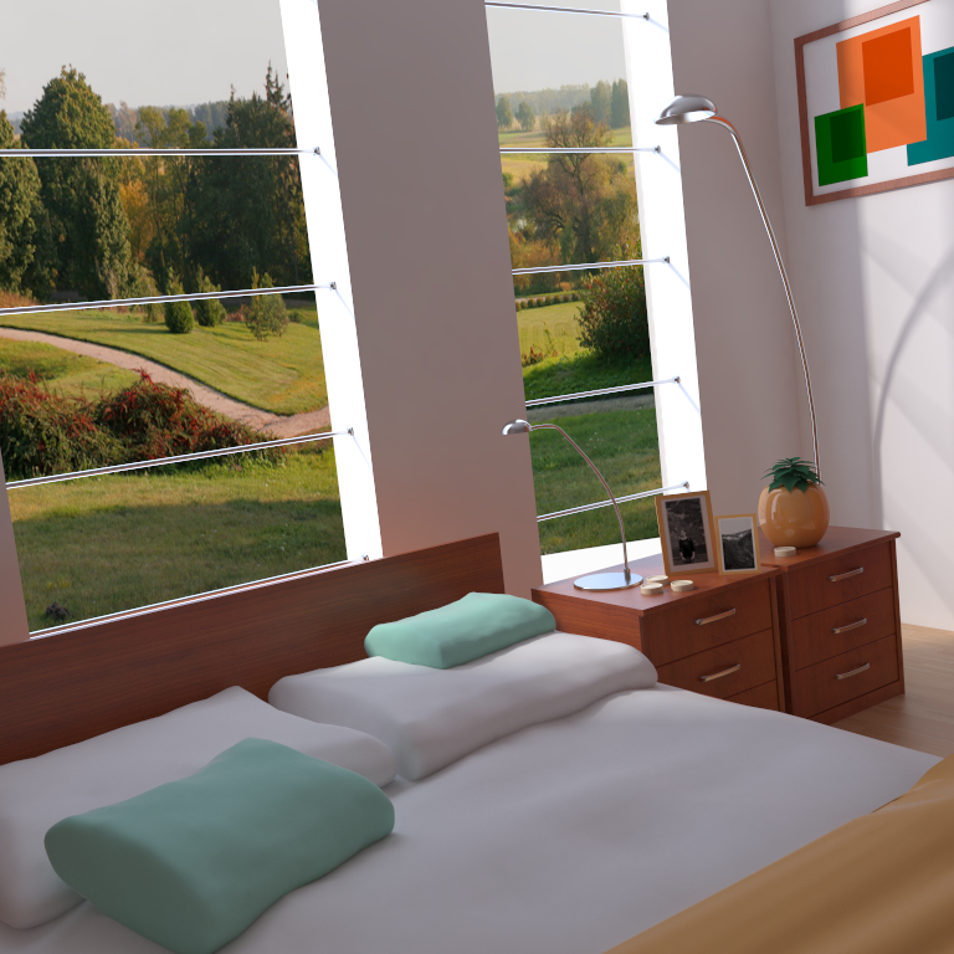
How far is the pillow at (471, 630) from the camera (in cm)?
235.8
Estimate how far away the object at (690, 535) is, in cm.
261.4
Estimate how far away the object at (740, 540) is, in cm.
255.2
